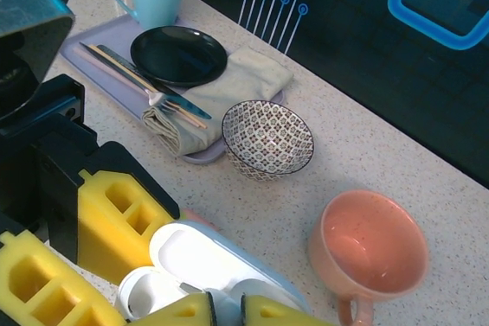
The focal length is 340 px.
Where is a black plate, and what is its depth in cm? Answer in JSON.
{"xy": [180, 54], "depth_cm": 53.2}
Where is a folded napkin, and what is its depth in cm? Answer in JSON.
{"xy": [248, 72], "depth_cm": 52.9}
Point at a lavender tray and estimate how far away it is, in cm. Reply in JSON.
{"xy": [112, 88], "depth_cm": 48.7}
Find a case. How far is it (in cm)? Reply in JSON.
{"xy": [206, 266], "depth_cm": 11.1}
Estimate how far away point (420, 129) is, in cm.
54.7
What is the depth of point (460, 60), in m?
0.459
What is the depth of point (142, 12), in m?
0.545
